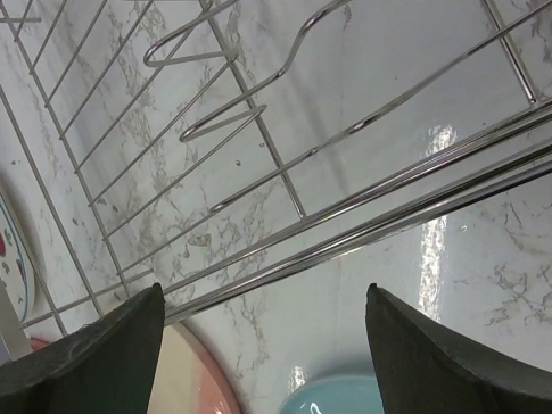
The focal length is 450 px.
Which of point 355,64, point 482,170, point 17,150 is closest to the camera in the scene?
point 482,170

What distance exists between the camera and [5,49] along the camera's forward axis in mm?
439

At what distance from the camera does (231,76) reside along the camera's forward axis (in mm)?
265

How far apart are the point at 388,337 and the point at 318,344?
0.158m

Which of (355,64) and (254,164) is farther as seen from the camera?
(254,164)

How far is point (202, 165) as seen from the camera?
0.979 ft

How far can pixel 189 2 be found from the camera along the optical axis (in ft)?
0.896

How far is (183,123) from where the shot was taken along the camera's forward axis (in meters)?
0.301

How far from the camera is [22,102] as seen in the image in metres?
0.444

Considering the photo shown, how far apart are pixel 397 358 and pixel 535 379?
41mm

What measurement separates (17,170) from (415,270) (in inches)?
17.80

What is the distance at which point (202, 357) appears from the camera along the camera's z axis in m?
0.332

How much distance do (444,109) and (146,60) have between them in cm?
20.2

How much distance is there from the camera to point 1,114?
1.574 feet

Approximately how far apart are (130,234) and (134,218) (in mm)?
18

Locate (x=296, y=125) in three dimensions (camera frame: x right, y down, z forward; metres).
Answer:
(0.011, -0.043, 0.243)

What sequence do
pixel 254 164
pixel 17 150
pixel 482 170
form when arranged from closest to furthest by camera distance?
pixel 482 170
pixel 254 164
pixel 17 150

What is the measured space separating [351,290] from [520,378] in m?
0.174

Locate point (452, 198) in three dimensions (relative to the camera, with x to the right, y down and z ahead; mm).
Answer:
(79, -4, 200)

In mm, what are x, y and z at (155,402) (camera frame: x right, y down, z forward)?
(-113, 183, 404)

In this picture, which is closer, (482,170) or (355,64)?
(482,170)

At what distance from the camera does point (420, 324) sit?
0.105 m

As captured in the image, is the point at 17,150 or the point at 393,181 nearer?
the point at 393,181
